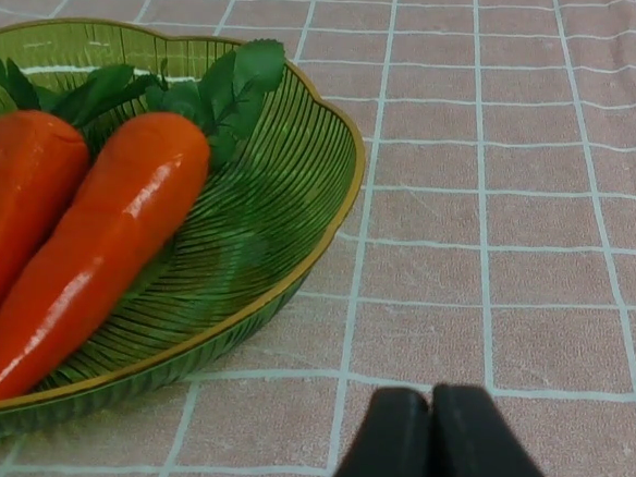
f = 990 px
please estimate depth for the point at (273, 251)
About 36.3 cm.

please estimate depth for the carrots at (98, 252)
About 33.2 cm.

please estimate depth for the point at (38, 403)
About 27.5 cm.

please estimate depth for the point at (570, 187)
About 41.0 cm.

please estimate depth for the point at (14, 60)
About 44.0 cm.

please estimate depth for the point at (3, 306)
About 32.2 cm.

From the viewpoint of this shot, is the point at (87, 388) under 12 cm away?
nope

What's the depth of the point at (130, 444) in this frame?
30.2 cm.

